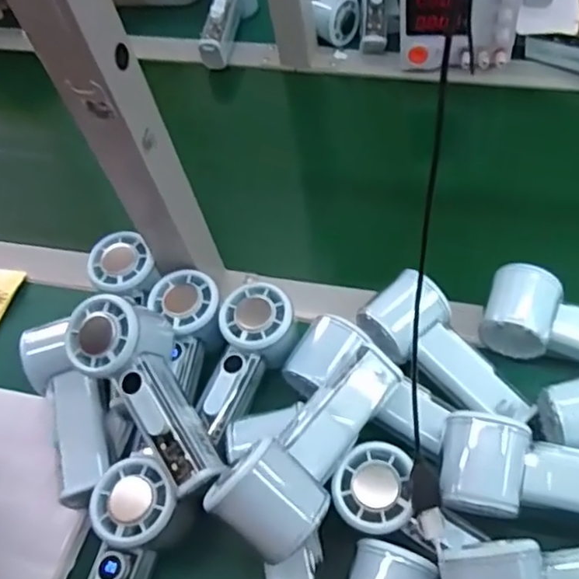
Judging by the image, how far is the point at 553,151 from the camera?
0.726 metres

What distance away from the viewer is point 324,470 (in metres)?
0.396

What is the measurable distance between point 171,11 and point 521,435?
0.761 metres

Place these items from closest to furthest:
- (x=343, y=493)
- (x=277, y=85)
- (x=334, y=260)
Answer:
1. (x=343, y=493)
2. (x=277, y=85)
3. (x=334, y=260)

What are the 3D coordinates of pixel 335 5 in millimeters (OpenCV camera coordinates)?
(56, -338, 733)

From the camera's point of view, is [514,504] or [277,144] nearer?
[514,504]

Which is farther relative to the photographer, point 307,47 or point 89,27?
point 307,47

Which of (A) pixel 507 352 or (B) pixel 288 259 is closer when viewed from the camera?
(A) pixel 507 352

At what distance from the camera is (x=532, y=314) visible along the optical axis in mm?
464

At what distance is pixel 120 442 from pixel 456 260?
0.524m

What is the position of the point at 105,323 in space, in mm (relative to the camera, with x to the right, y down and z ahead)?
(-127, 24, 448)

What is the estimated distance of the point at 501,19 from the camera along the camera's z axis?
636 mm

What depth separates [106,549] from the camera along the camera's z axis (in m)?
0.419

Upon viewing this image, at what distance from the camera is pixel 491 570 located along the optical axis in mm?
336

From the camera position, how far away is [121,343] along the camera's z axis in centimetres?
44.0

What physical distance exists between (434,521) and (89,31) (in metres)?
0.355

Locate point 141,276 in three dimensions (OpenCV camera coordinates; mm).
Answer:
(-123, -11, 539)

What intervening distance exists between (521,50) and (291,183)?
380 mm

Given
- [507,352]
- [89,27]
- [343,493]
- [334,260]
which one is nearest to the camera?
[89,27]

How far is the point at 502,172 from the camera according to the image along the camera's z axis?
76.6cm

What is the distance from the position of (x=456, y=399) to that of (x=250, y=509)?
17.9 centimetres

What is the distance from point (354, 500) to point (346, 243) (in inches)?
24.73

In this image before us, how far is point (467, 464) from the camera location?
1.275 ft
